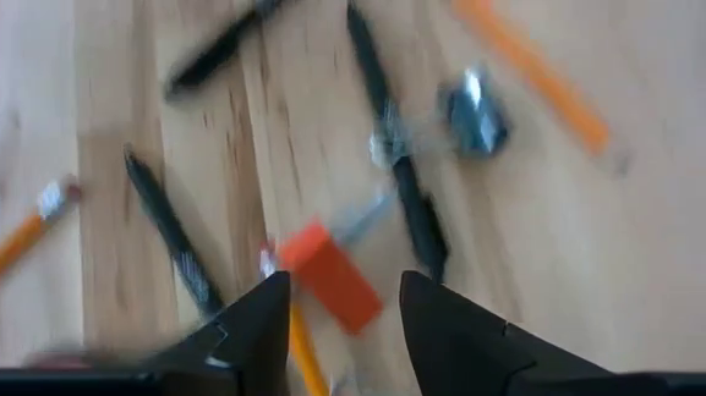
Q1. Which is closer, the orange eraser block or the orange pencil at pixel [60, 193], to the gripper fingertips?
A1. The orange eraser block.

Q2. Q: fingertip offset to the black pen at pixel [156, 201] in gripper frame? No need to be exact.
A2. 8 cm to the left, then 0 cm up, then 7 cm forward.

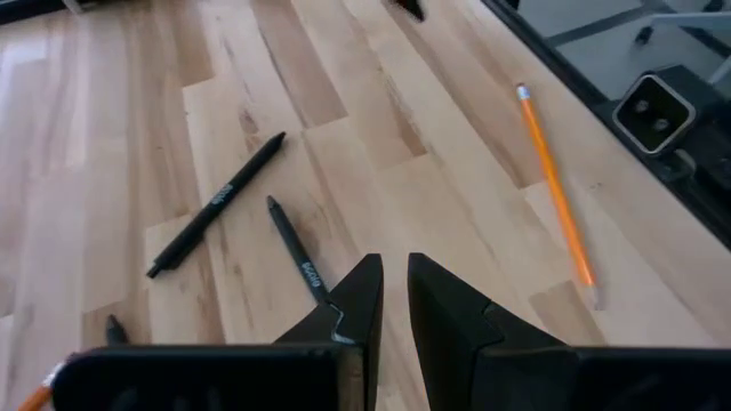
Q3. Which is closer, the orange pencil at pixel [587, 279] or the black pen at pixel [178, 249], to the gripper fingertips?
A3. The orange pencil.

